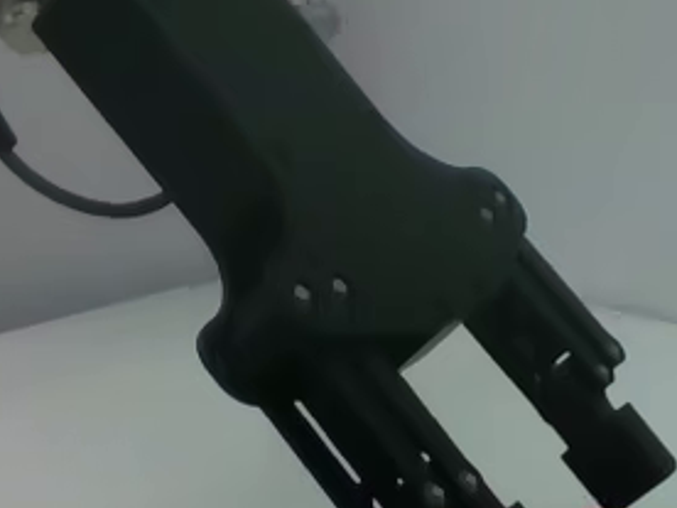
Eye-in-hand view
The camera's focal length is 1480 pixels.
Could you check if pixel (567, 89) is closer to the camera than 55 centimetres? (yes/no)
No
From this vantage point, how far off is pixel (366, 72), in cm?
Close to 94.5 centimetres.
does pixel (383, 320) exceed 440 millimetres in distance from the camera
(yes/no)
No
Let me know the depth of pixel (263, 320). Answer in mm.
That's 267 millimetres.
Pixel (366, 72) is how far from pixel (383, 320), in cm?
It comes to 68.6 centimetres.
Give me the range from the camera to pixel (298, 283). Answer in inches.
Pixel (298, 283) sits about 10.5 inches away.
